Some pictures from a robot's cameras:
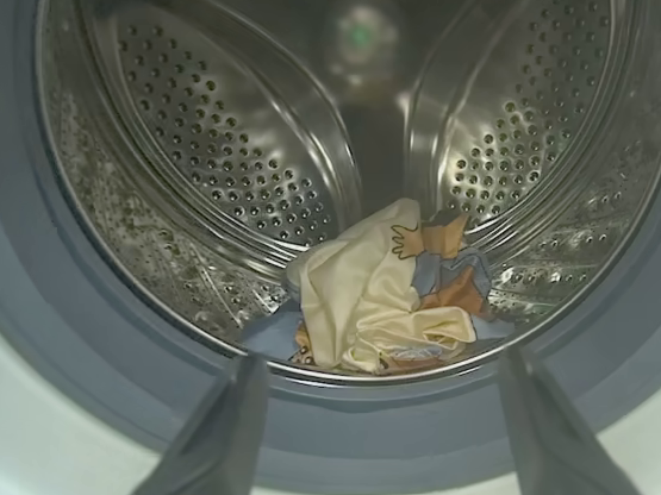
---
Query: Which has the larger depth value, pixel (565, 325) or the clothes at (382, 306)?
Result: the clothes at (382, 306)
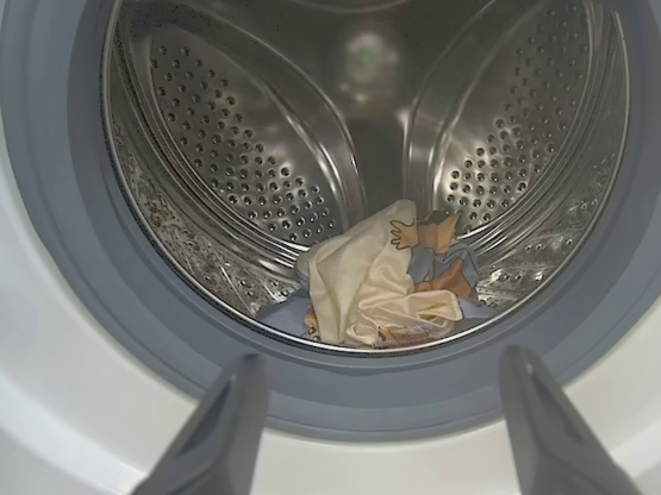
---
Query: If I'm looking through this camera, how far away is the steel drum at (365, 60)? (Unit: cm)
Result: 52 centimeters
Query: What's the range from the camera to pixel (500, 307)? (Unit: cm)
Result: 38 centimeters
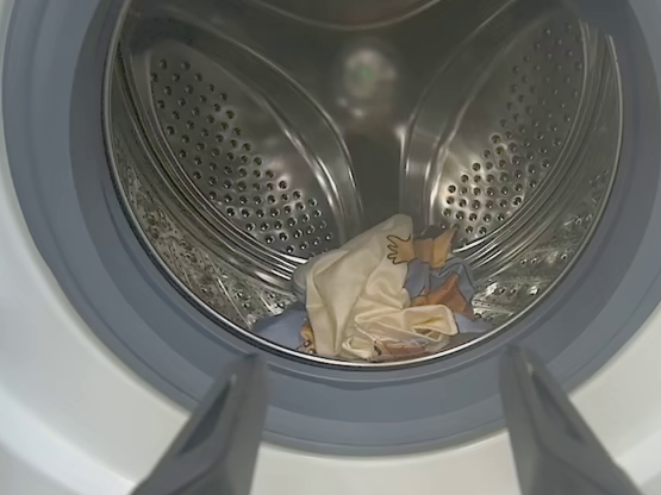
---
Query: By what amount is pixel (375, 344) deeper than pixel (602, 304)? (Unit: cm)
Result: 12 centimeters
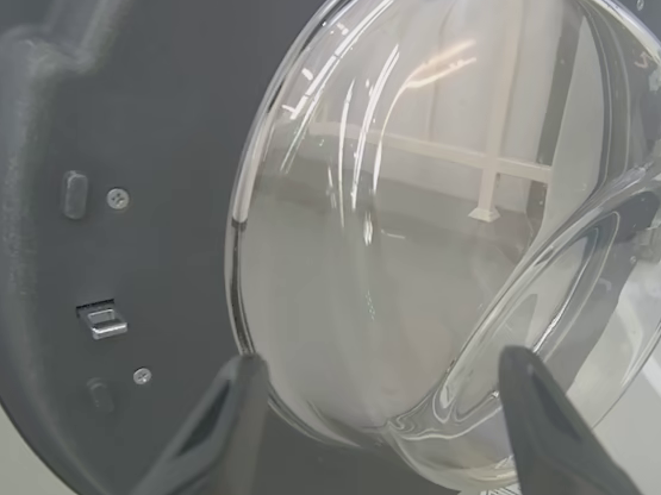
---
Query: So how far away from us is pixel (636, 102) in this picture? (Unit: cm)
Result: 30 centimeters
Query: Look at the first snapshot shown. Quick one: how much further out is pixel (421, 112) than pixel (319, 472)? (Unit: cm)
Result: 21 centimeters
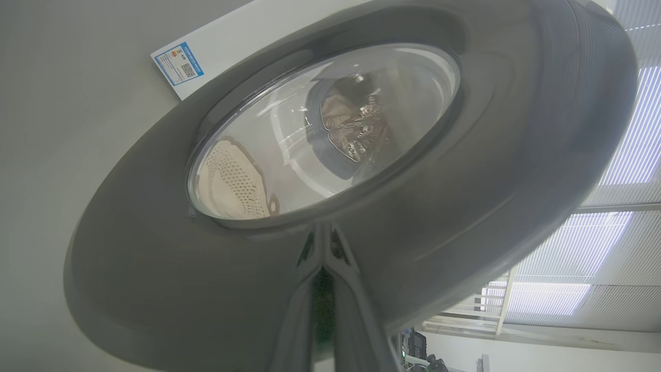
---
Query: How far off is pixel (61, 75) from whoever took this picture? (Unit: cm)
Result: 40 centimeters
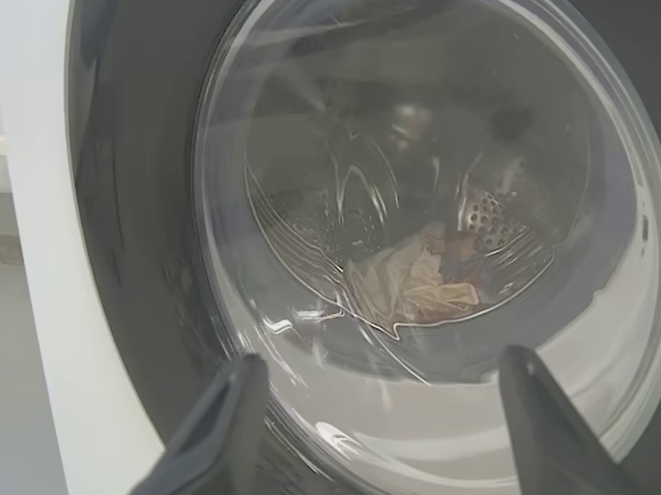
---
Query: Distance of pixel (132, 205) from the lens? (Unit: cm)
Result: 40 centimeters
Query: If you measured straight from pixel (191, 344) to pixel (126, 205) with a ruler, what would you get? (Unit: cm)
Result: 10 centimeters
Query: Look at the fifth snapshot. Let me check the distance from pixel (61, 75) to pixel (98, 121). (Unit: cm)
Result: 9 centimeters
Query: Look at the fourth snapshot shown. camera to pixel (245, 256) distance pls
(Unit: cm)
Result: 24 centimeters
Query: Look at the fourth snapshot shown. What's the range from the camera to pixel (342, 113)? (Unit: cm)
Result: 23 centimeters
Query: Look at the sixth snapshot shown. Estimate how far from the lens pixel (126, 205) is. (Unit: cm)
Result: 39 centimeters
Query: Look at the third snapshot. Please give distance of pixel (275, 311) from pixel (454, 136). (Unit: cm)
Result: 24 centimeters
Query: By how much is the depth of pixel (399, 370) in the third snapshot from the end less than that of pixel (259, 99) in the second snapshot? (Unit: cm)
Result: 27 centimeters
